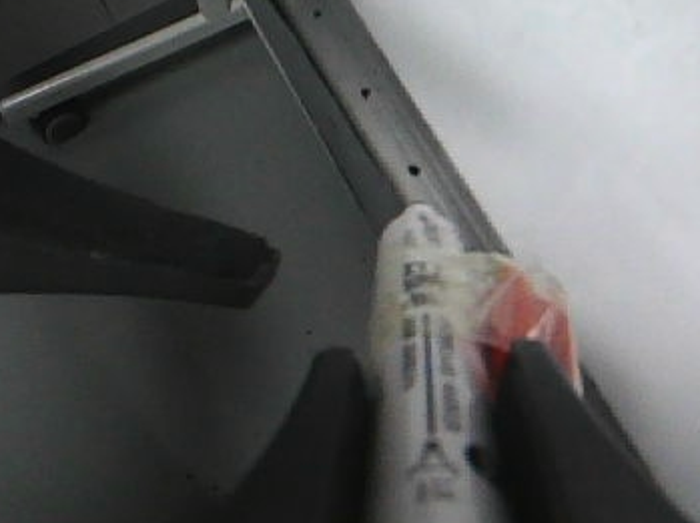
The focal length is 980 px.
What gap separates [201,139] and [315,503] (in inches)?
49.07

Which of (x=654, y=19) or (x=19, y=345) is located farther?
(x=19, y=345)

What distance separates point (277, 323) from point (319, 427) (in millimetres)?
1104

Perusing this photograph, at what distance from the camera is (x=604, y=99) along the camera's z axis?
23.3 centimetres

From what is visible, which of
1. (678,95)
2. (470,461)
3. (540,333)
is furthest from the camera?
(678,95)

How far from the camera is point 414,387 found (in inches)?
4.17

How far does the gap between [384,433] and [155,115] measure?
126.7 cm

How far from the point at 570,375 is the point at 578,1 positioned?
0.134 meters

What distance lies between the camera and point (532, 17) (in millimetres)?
246

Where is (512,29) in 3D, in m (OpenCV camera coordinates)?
(0.043, -0.061, 0.251)

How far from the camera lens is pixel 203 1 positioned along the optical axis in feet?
4.201

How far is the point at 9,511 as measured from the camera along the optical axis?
1155mm

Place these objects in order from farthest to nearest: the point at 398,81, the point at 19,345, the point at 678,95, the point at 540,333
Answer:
1. the point at 19,345
2. the point at 398,81
3. the point at 678,95
4. the point at 540,333

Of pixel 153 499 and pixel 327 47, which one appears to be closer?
pixel 327 47

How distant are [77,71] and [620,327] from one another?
1168 millimetres

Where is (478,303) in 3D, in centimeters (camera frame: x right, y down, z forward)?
(1.7, 0.5, 12.7)

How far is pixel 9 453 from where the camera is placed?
1185mm

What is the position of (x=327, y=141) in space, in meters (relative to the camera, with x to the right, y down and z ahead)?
(-0.007, -0.037, 0.301)

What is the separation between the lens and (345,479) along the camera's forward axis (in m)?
0.088

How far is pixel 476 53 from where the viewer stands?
0.260 meters

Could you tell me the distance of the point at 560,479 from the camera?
3.30 inches

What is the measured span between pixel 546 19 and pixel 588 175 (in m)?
0.042

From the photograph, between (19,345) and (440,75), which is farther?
(19,345)
